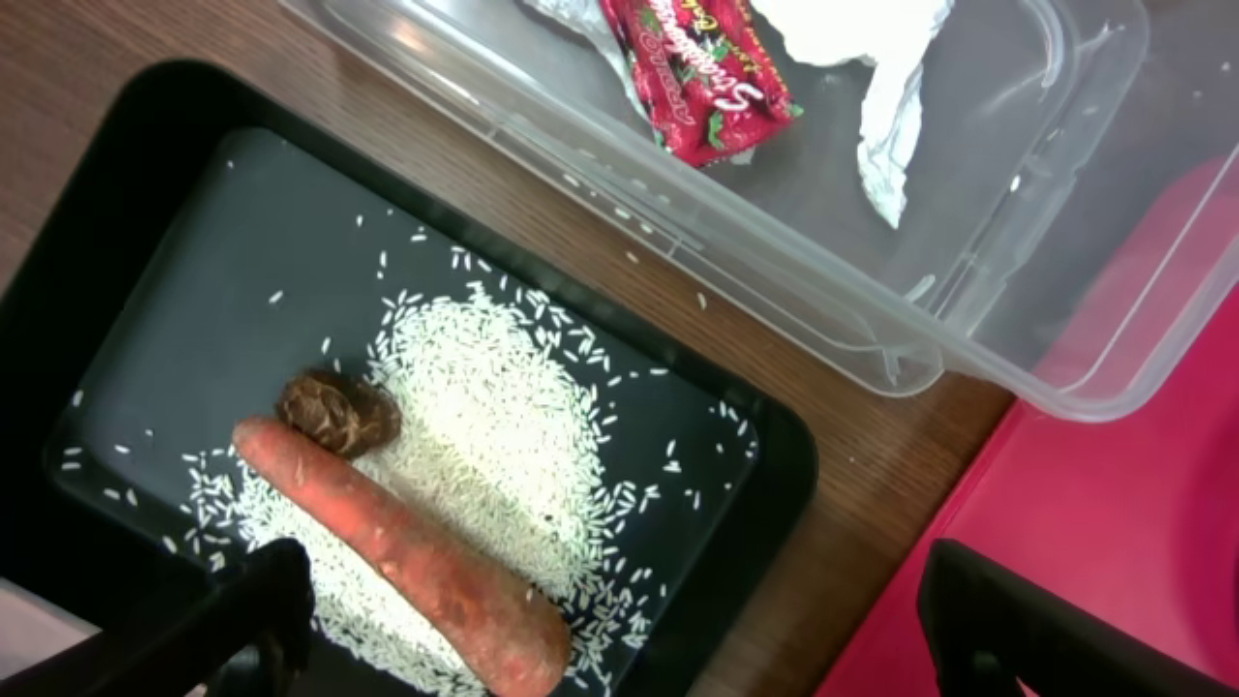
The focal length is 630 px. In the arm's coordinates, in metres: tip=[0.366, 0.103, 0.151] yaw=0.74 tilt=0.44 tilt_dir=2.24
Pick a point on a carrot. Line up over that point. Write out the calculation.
Carrot: pixel (492, 616)
Going straight down, the gripper lands at: (604, 428)
Gap right in the picture ≈ -0.038 m
Gap up in the picture ≈ -0.063 m
Picture right, in the arm's axes = (cos(yaw), sin(yaw)) = (cos(0.74), sin(0.74)) = (0.738, 0.674)
Picture up, in the arm's axes = (-sin(yaw), cos(yaw)) = (-0.674, 0.738)
Move = gap right × picture right + gap up × picture up = -0.038 × (0.738, 0.674) + (-0.063) × (-0.674, 0.738) = (0.014, -0.072) m
Target = tip + move = (0.366, 0.103) + (0.014, -0.072) = (0.380, 0.031) m
Distance to move = √(0.014² + (-0.072)²) = 0.073 m
Lined up before the move (within 0.02 m)? 0.073 ≥ 0.02, so no
